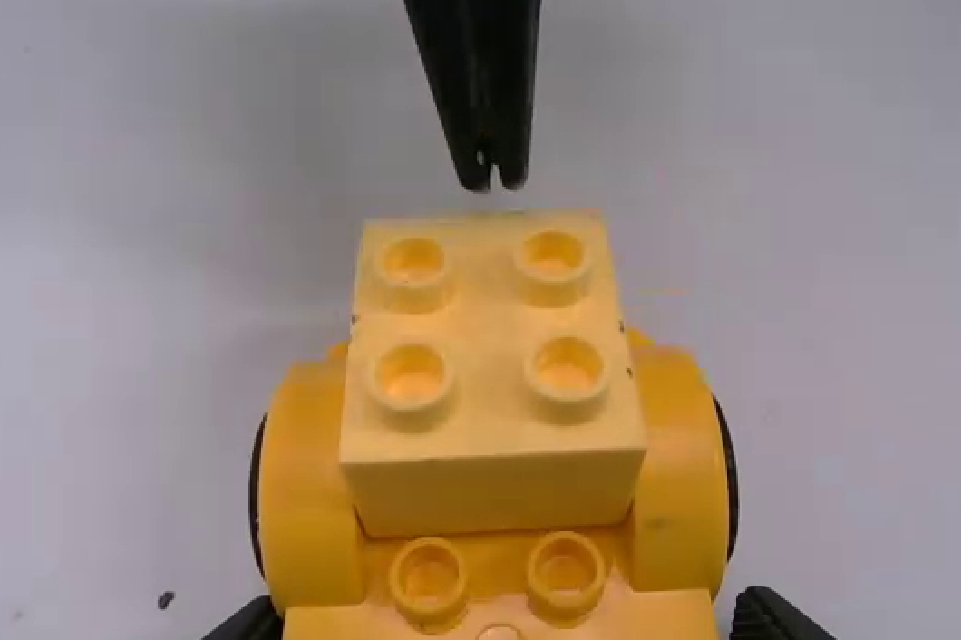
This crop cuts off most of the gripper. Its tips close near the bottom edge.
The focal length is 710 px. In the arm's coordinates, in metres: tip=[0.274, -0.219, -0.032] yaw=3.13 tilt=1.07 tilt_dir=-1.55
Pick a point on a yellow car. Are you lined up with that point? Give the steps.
Yellow car: at (499, 611)
Going straight down, the gripper lands at: (514, 631)
Error right in the image ≈ 0.000 m
Error up in the image ≈ -0.002 m
Image right, in the arm's axes = (cos(yaw), sin(yaw)) = (cos(3.13), sin(3.13)) = (-1.000, 0.012)
Image up, in the arm's axes = (-sin(yaw), cos(yaw)) = (-0.012, -1.000)
Move = error right × image right + error up × image up = 0.000 × (-1.000, 0.012) + (-0.002) × (-0.012, -1.000) = (0.000, 0.002) m
New position = tip + move = (0.274, -0.219) + (0.000, 0.002) = (0.274, -0.217) m
Length of the move = √(0.000² + 0.002²) = 0.002 m
Lined up (within 0.02 m)? 0.002 < 0.02, so yes
